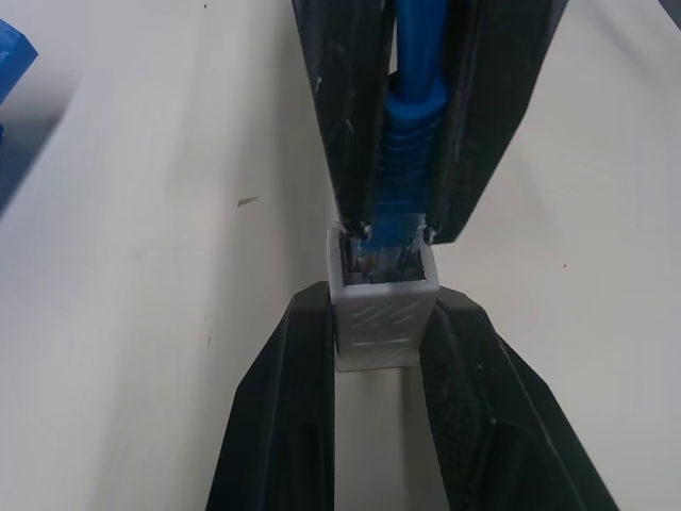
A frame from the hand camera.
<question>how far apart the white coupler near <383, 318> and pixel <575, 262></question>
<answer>2.6 inches</answer>
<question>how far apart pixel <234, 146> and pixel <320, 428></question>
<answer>4.5 inches</answer>
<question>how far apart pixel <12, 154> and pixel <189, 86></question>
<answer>2.8 inches</answer>
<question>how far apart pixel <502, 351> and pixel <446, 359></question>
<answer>0.4 inches</answer>
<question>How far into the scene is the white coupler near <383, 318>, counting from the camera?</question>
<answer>3.2 inches</answer>
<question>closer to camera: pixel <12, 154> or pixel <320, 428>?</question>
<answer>pixel <320, 428></answer>
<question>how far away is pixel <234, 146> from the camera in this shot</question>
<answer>5.9 inches</answer>
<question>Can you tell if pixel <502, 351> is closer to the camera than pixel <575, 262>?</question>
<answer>yes</answer>
